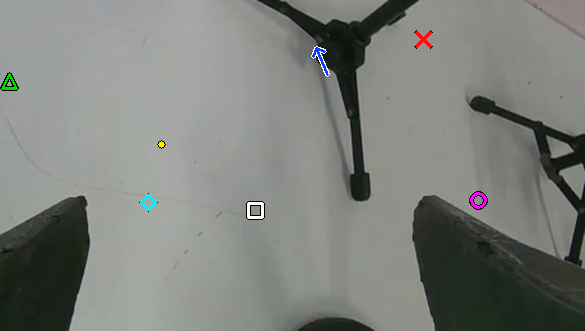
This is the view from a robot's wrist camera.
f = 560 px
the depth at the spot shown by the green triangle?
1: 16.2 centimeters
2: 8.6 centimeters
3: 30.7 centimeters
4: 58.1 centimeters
3
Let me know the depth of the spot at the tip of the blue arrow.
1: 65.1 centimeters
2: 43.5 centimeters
2
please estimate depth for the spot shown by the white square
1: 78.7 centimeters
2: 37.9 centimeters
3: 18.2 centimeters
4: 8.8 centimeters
2
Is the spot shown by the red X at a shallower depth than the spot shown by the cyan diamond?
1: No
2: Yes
1
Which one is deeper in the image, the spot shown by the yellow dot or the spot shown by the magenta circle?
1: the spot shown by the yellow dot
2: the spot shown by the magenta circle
2
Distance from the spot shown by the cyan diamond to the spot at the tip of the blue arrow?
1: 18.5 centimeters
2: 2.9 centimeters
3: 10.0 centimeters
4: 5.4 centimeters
1
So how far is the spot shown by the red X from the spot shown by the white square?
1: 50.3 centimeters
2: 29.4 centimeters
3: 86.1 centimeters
2
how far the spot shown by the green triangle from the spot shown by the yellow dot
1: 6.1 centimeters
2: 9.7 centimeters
2
